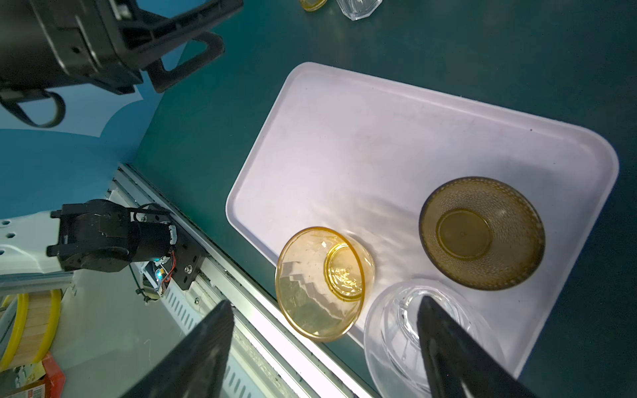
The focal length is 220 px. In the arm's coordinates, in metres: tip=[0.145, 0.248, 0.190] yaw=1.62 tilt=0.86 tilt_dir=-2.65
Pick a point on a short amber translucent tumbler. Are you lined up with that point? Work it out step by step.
Short amber translucent tumbler: pixel (323, 282)
Spot straight below the gripper: (368, 284)
Offset right in the picture ≈ -0.073 m
Offset up in the picture ≈ -0.008 m
Picture right, in the arm's axes = (cos(yaw), sin(yaw)) = (cos(1.62), sin(1.62)) = (-0.049, 0.999)
Picture up, in the arm's axes = (-sin(yaw), cos(yaw)) = (-0.999, -0.049)
Move = offset right · picture right + offset up · picture up = -0.073 · (-0.049, 0.999) + (-0.008) · (-0.999, -0.049) = (0.012, -0.073) m
New position = tip + move = (0.145, 0.248) + (0.012, -0.073) = (0.157, 0.175) m
Distance to move = √(0.012² + (-0.073)²) = 0.074 m
Lined up (within 0.02 m)? 0.074 ≥ 0.02, so no
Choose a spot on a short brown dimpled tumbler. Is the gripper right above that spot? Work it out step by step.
Short brown dimpled tumbler: pixel (483, 234)
Spot straight below the gripper: (368, 284)
Offset right in the picture ≈ 0.094 m
Offset up in the picture ≈ 0.038 m
Picture right, in the arm's axes = (cos(yaw), sin(yaw)) = (cos(1.62), sin(1.62)) = (-0.049, 0.999)
Picture up, in the arm's axes = (-sin(yaw), cos(yaw)) = (-0.999, -0.049)
Move = offset right · picture right + offset up · picture up = 0.094 · (-0.049, 0.999) + 0.038 · (-0.999, -0.049) = (-0.043, 0.092) m
New position = tip + move = (0.145, 0.248) + (-0.043, 0.092) = (0.102, 0.340) m
Distance to move = √((-0.043)² + 0.092²) = 0.102 m
Lined up (within 0.02 m)? 0.102 ≥ 0.02, so no
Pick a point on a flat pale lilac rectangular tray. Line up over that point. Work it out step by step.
Flat pale lilac rectangular tray: pixel (344, 155)
Spot straight below the gripper: (368, 284)
Offset right in the picture ≈ -0.045 m
Offset up in the picture ≈ 0.141 m
Picture right, in the arm's axes = (cos(yaw), sin(yaw)) = (cos(1.62), sin(1.62)) = (-0.049, 0.999)
Picture up, in the arm's axes = (-sin(yaw), cos(yaw)) = (-0.999, -0.049)
Move = offset right · picture right + offset up · picture up = -0.045 · (-0.049, 0.999) + 0.141 · (-0.999, -0.049) = (-0.139, -0.052) m
New position = tip + move = (0.145, 0.248) + (-0.139, -0.052) = (0.006, 0.196) m
Distance to move = √((-0.139)² + (-0.052)²) = 0.148 m
Lined up to begin with (within 0.02 m)? 0.148 ≥ 0.02, so no
